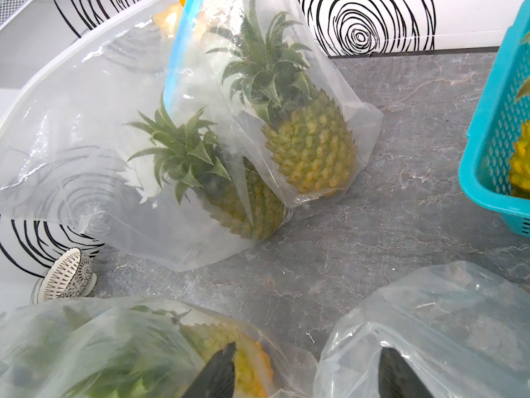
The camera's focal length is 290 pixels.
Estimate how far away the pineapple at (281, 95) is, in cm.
31.8
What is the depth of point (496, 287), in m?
0.280
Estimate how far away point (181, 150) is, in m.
0.326
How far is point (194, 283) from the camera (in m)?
0.471
